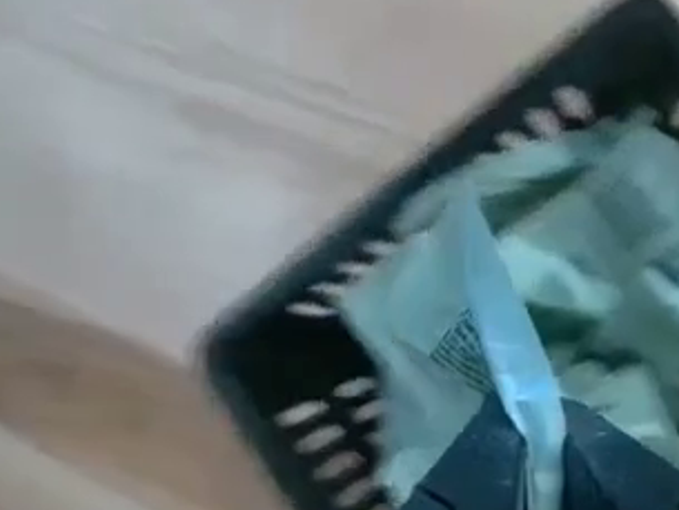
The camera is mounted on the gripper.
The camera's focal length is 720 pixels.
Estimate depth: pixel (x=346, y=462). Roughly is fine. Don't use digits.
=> One hundred forty-five millimetres.
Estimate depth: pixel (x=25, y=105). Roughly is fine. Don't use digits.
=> Two hundred thirty-nine millimetres.
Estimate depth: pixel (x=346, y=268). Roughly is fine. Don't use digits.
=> One hundred forty-three millimetres.
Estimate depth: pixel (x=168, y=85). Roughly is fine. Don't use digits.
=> Two hundred twenty-one millimetres.
